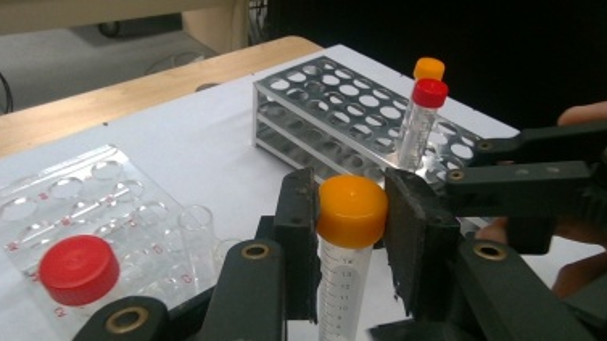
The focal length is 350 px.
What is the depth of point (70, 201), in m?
0.195
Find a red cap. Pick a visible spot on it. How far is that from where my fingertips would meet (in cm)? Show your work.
Where the fingertips would meet: at (344, 199), depth ≈ 11.2 cm
Red cap: at (78, 266), depth ≈ 10.8 cm
Forward = object depth - fingertip depth = 10.8 - 11.2 = -0.4 cm
Right of the fingertips ≈ -8.4 cm
Down from the fingertips ≈ 2.1 cm
Distance = sqrt(forward^2 + right^2 + down^2) = sqrt((-0.4)^2 + (-8.4)^2 + 2.1^2) = 8.7 cm
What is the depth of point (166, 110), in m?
0.390
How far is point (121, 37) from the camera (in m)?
2.006
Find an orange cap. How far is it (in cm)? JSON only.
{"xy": [359, 222], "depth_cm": 9.3}
